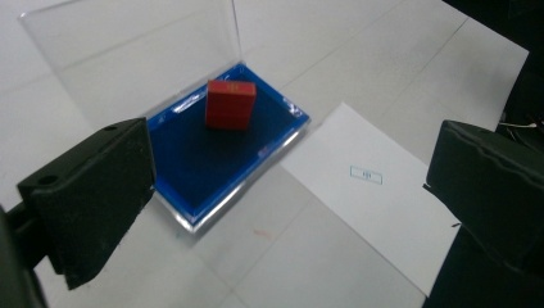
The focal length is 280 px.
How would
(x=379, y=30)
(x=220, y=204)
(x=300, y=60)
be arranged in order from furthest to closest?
(x=379, y=30)
(x=300, y=60)
(x=220, y=204)

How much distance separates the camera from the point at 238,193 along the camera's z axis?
20.7 cm

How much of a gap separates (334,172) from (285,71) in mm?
121

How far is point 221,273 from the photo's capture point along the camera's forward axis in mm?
176

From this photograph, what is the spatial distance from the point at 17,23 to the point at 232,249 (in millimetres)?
270

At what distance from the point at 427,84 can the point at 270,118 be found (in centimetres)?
22.6

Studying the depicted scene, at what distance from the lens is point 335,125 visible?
0.869 ft

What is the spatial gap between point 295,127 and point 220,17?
0.392 feet

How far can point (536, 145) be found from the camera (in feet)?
2.192

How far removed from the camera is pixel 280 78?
28.1 cm

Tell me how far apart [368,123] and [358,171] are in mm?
60

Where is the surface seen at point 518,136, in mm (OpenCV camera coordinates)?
(620, -42, 688)

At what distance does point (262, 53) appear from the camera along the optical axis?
296 mm

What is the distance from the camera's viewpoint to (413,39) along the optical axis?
390 mm

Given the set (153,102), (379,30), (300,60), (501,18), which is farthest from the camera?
(501,18)

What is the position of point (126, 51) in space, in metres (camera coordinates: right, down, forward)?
(-0.112, -0.079, 0.214)

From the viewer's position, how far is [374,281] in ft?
0.643

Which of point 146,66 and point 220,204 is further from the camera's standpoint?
point 146,66

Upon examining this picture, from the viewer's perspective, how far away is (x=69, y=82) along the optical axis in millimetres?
191

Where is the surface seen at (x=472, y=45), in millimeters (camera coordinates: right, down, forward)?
(310, -166, 422)

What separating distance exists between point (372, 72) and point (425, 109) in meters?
0.072

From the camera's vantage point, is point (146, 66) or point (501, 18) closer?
point (146, 66)

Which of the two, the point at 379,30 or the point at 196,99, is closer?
the point at 196,99
